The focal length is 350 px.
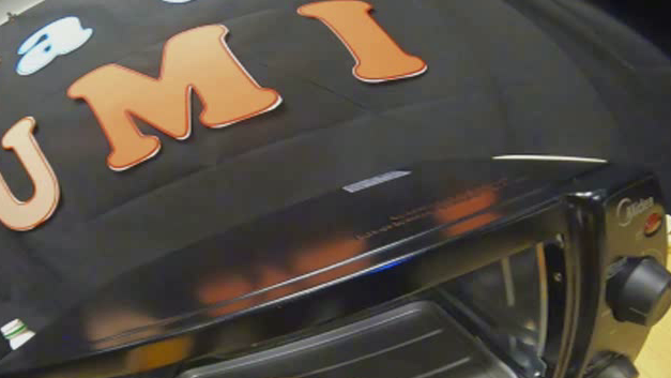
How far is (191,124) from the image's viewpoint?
65.6cm

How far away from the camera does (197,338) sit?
106 millimetres

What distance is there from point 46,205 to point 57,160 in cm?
13.0

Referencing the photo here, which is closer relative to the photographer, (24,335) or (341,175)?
(24,335)

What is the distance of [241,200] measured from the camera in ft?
2.26

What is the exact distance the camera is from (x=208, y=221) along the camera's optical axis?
683 millimetres

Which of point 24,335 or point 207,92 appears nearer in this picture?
point 24,335

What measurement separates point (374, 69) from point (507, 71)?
0.35m

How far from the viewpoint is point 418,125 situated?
729mm

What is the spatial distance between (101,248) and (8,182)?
0.34m

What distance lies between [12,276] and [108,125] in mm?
551

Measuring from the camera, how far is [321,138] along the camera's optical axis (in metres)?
0.70

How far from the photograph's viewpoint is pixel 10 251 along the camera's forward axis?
59.9 cm

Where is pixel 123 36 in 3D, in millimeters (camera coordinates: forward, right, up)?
(608, -422, 427)

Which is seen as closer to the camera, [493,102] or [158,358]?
[158,358]

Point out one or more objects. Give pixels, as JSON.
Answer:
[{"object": "black toaster oven", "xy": [315, 246]}, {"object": "metal tray", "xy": [422, 359]}]

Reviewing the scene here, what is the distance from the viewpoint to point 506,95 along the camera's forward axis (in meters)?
0.75

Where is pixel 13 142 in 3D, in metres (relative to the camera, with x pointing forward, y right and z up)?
(0.579, -0.743, 0.197)
